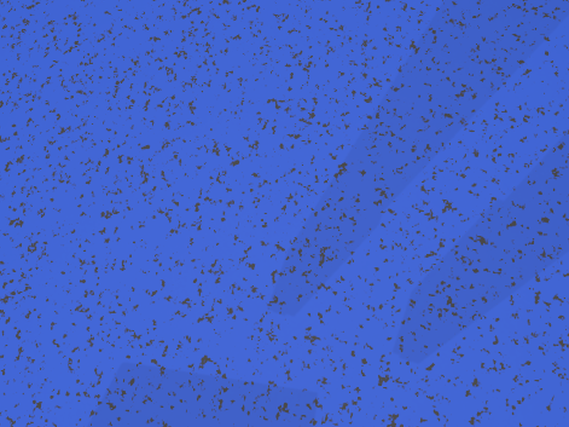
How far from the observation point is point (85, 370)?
0.501ft

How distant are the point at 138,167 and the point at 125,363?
49mm

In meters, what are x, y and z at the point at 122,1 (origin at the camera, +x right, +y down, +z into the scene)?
(-0.045, -0.059, 0.179)

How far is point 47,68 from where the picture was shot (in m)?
0.18

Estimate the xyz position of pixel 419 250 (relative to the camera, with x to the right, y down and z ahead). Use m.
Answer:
(0.031, 0.009, 0.149)

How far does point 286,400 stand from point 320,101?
0.07 meters

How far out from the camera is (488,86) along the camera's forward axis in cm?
15.8

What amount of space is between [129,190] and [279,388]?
2.43 inches

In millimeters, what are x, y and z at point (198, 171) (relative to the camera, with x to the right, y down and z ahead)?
(-22, -11, 162)

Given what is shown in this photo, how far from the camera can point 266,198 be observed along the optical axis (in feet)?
0.52

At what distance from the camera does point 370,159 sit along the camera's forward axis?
0.515 ft

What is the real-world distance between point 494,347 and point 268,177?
0.214 feet

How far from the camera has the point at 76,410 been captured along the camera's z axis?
0.15 meters

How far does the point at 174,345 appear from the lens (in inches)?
5.96

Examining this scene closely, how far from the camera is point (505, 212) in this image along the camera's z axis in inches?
5.87

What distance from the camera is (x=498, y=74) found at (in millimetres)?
158
